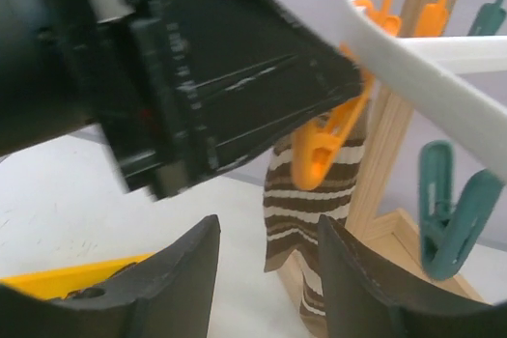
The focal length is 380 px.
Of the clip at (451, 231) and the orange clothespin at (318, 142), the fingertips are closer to the orange clothespin.
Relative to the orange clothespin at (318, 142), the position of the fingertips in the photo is lower.
